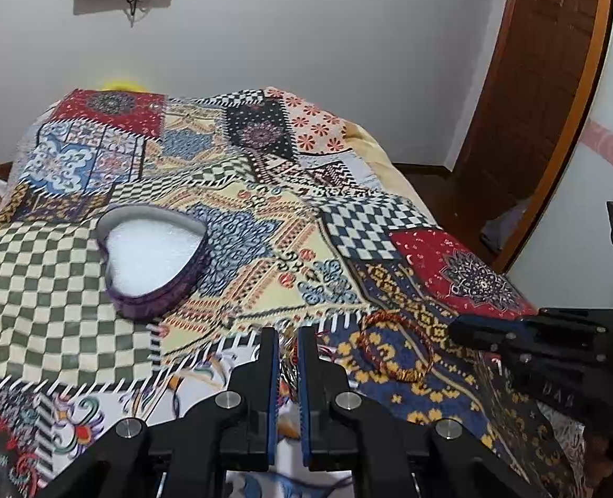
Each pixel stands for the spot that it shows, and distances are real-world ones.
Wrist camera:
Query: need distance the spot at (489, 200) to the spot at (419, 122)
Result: 0.662m
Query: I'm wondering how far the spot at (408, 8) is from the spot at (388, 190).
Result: 1.409m
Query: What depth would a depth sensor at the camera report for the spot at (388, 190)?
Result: 0.595m
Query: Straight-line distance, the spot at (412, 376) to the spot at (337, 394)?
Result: 0.137m
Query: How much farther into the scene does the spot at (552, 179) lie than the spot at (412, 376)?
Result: 0.724m
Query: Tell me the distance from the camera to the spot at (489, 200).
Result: 1.809m
